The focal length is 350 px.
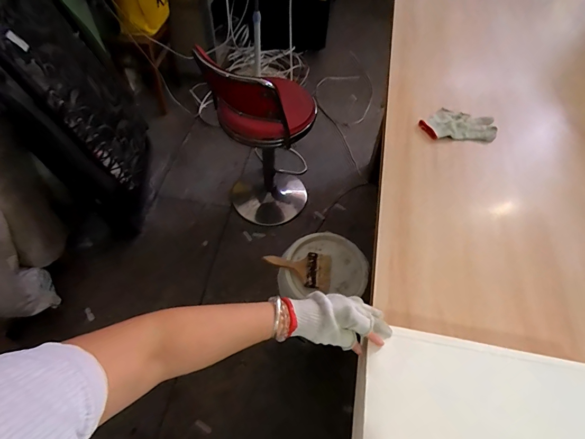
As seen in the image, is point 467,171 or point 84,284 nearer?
point 467,171

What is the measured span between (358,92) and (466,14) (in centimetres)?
83.0

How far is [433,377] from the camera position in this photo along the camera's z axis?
49.3 cm

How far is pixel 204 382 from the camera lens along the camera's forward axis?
1242mm

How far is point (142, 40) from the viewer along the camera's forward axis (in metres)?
1.80

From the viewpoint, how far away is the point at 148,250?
5.206 ft

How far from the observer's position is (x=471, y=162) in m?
0.84

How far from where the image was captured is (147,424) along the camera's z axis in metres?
1.18

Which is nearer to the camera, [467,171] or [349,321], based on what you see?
[349,321]

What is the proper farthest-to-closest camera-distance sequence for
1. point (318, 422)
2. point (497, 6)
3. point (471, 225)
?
point (497, 6) > point (318, 422) > point (471, 225)

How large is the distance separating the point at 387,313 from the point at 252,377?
78.4 cm

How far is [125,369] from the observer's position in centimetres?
32.9

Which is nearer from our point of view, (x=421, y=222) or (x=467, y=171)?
(x=421, y=222)

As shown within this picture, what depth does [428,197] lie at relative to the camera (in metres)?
0.78

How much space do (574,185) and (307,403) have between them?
97.2 centimetres

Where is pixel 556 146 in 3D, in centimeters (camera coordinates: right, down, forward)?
(65.5, -18.1, 87.6)

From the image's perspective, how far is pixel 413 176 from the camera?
0.80 meters

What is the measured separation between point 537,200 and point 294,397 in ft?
3.02

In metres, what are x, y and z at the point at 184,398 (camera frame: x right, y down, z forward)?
(-0.374, 0.620, 1.221)

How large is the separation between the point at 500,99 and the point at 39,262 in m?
1.65

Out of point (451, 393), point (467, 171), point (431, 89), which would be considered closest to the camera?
point (451, 393)

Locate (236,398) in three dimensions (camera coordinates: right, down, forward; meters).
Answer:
(-0.193, 0.614, 1.210)

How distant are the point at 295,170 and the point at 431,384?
138.1 centimetres
